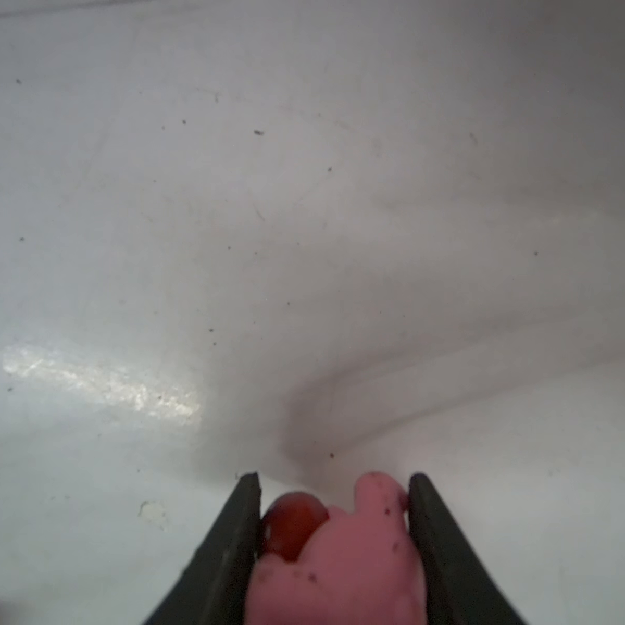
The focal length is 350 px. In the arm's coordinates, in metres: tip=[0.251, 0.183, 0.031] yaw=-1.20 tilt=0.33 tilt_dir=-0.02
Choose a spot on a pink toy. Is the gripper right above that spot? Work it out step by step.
Pink toy: pixel (342, 558)
Where the gripper would land: (327, 495)
Gap right in the picture ~ 0.000 m
Gap up in the picture ~ 0.001 m
Picture right, in the arm's axes = (cos(yaw), sin(yaw)) = (cos(-1.20), sin(-1.20)) = (0.362, -0.932)
Picture up, in the arm's axes = (-sin(yaw), cos(yaw)) = (0.932, 0.362)
Move = gap right * picture right + gap up * picture up = 0.000 * (0.362, -0.932) + 0.001 * (0.932, 0.362) = (0.001, 0.000) m
New position = tip + move = (0.251, 0.183) + (0.001, 0.000) = (0.252, 0.183) m
Length of the move = sqrt(0.001**2 + 0.000**2) = 0.001 m
Lined up (within 0.02 m)? 0.001 < 0.02, so yes
